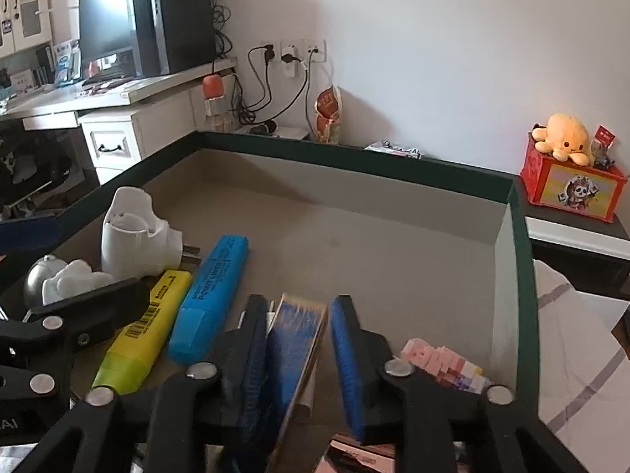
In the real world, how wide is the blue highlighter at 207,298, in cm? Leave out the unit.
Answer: 2.6
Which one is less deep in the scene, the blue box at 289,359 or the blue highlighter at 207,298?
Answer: blue box
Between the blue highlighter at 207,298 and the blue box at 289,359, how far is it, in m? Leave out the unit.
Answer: 0.092
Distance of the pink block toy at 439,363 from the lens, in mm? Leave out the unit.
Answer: 128
